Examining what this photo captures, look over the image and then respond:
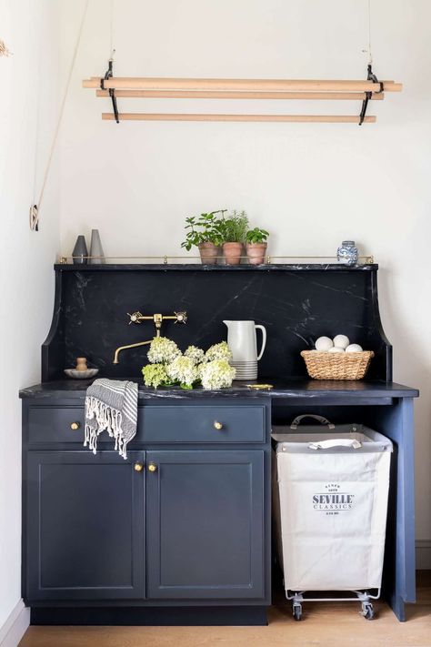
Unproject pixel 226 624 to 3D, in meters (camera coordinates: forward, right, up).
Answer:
(2.55, 0.05, -1.21)

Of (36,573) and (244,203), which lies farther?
(244,203)

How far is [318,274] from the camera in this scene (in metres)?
3.12

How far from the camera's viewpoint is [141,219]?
123 inches

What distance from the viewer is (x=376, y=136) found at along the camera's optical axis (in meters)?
3.15

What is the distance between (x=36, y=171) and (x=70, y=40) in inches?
33.5

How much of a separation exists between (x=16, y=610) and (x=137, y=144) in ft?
6.95

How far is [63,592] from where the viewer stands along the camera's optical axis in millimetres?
2457

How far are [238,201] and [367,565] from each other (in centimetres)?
174

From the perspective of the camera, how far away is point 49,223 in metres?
2.91

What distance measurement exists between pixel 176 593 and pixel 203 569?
0.46 feet

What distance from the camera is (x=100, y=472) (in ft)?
8.13

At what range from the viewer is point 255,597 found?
2488 mm

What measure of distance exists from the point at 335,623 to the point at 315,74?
250 cm

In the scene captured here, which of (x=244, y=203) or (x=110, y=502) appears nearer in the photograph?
(x=110, y=502)

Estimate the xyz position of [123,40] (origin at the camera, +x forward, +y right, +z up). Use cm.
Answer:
(312, -45, 139)

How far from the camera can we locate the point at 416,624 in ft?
8.34

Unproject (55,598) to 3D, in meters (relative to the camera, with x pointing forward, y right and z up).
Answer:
(2.46, -0.62, -1.06)

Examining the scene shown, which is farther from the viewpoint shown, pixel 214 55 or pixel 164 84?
pixel 214 55

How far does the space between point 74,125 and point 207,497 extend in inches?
74.2

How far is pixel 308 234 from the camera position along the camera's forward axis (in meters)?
3.14
